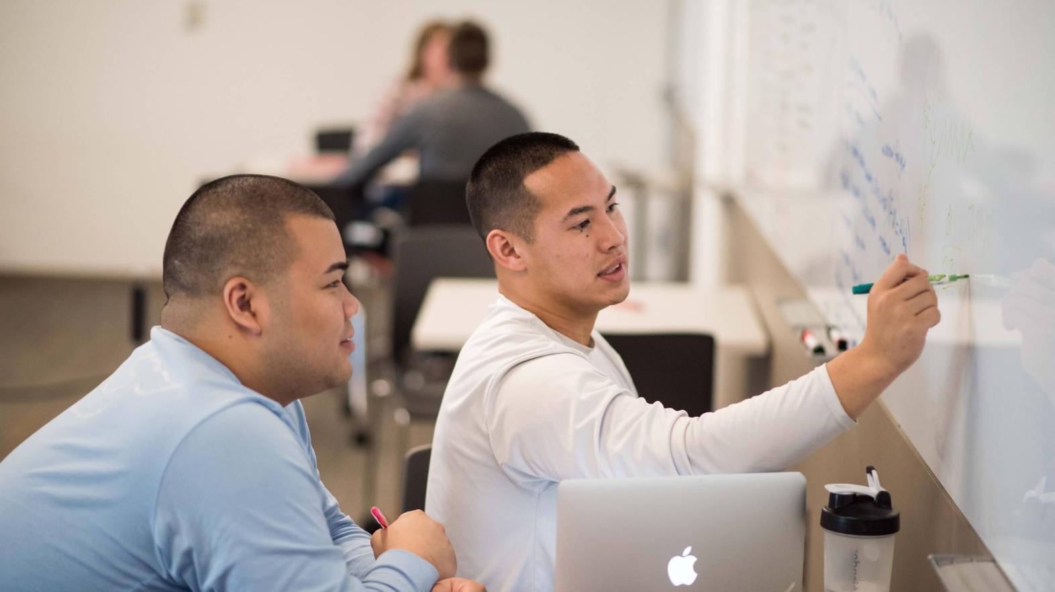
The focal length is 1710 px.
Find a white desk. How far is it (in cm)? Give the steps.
Position in the image: (629, 315)
Edge pixels: (423, 306), (765, 335)
Apparent size = √((765 - 423)² + (335 - 306)²) = 343 px
Actual size ≈ 69.7 cm
Depth = focal length × actual size / apparent size = 1710 × 69.7 / 343 = 347.5 cm
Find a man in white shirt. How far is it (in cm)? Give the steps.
Position in the image: (586, 386)
Edge pixels: (446, 390), (936, 323)
Apparent size = √((936 - 446)² + (390 - 323)²) = 495 px
Actual size ≈ 61.2 cm
Depth = focal length × actual size / apparent size = 1710 × 61.2 / 495 = 211.4 cm
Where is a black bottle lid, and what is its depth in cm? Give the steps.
Position in the image: (860, 510)
Edge pixels: (821, 509), (899, 513)
Apparent size = √((899 - 821)² + (513 - 509)²) = 78 px
Actual size ≈ 8.5 cm
Depth = focal length × actual size / apparent size = 1710 × 8.5 / 78 = 186.3 cm
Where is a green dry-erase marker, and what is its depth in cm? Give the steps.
Position in the image: (929, 278)
Edge pixels: (850, 289), (970, 274)
Apparent size = √((970 - 850)² + (289 - 274)²) = 121 px
Actual size ≈ 14.2 cm
Depth = focal length × actual size / apparent size = 1710 × 14.2 / 121 = 200.7 cm
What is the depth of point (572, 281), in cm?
222.6
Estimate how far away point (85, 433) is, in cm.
183.0
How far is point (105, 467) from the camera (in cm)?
179.1
